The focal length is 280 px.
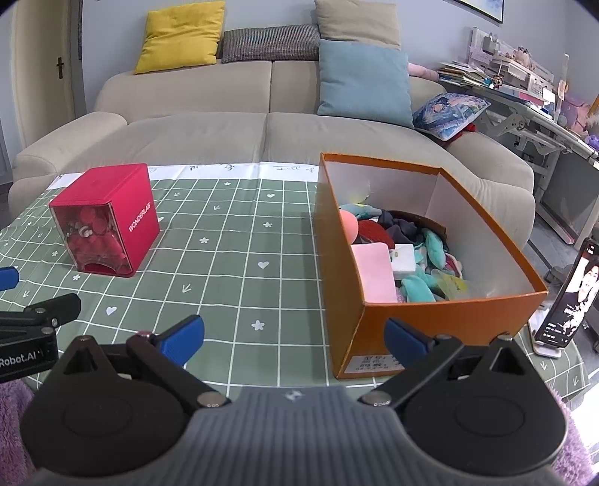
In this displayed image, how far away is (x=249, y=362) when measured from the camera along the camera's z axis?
26.4 centimetres

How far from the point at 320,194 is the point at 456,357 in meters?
0.345

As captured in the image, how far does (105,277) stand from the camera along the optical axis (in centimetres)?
33.2

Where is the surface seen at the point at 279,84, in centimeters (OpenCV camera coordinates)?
(-7.4, -78.9, 115.8)

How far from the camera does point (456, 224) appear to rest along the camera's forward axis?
375 millimetres

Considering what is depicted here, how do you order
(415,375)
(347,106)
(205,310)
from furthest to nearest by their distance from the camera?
(347,106) > (205,310) > (415,375)

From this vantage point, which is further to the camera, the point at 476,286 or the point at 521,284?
the point at 476,286

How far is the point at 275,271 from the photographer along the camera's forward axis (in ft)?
1.205

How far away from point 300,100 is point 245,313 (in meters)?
1.162

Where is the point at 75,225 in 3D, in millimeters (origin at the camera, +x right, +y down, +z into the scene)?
(-294, -35, 291)

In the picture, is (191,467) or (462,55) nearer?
(191,467)

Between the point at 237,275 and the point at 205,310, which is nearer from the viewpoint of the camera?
the point at 205,310

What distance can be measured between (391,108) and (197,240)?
1.073 meters

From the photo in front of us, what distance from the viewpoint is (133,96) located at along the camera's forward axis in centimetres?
110.3

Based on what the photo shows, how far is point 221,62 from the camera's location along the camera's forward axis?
1.117m

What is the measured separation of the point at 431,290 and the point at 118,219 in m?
0.373

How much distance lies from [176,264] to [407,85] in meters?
1.275

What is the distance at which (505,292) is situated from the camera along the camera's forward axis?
261mm

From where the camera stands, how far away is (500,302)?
19.4 cm

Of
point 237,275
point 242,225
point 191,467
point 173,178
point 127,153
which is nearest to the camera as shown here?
point 191,467

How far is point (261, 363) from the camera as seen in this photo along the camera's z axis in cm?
26.4

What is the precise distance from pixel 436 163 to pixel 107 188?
0.870m

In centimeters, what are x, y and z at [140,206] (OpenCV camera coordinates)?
(-21.7, -6.3, 35.0)
